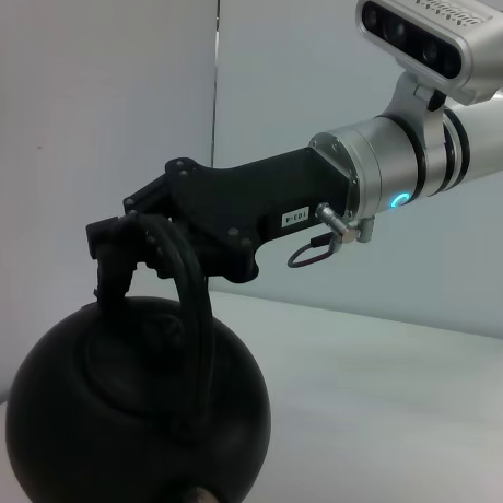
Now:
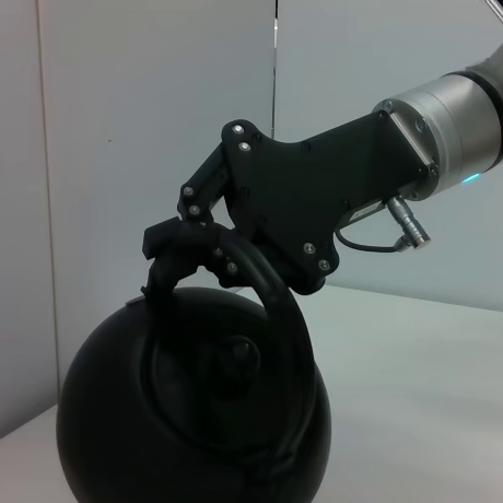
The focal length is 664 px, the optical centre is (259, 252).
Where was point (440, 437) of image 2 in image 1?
[367, 452]
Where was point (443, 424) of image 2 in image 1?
[371, 439]
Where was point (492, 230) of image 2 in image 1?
[425, 247]
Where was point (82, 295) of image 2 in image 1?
[6, 307]
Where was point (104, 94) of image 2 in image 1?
[34, 100]
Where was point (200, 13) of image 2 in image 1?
[139, 24]
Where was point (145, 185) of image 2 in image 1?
[78, 194]
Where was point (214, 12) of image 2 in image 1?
[154, 23]
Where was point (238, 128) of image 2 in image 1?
moved
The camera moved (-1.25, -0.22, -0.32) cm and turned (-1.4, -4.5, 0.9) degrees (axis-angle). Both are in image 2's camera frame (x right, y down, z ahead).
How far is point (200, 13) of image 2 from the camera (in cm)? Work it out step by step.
Same point in image 1: (139, 24)
Lens distortion: small
Without the rotation = (139, 24) rotated by (1.4, 4.5, -0.9) degrees = (188, 10)
Shift in x = 188 - 200 = -12 px
Pixels from centre = 188 - 259 = -71 px
Depth = (focal length * move right - pixels from centre * move ahead) / shift = (664 * (-1.25) - (-71) * (-0.32)) / (-12) = (-830 - 22.72) / (-12) = -852.72 / (-12) = 71.1 cm
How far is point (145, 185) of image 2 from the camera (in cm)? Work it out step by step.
Same point in image 1: (78, 194)
Lens distortion: small
Without the rotation = (78, 194) rotated by (1.4, 4.5, -0.9) degrees = (132, 181)
Shift in x = 132 - 145 = -13 px
Pixels from centre = 132 - 259 = -127 px
Depth = (focal length * move right - pixels from centre * move ahead) / shift = (664 * (-1.25) - (-127) * (-0.32)) / (-13) = (-830 - 40.64) / (-13) = -870.64 / (-13) = 67.0 cm
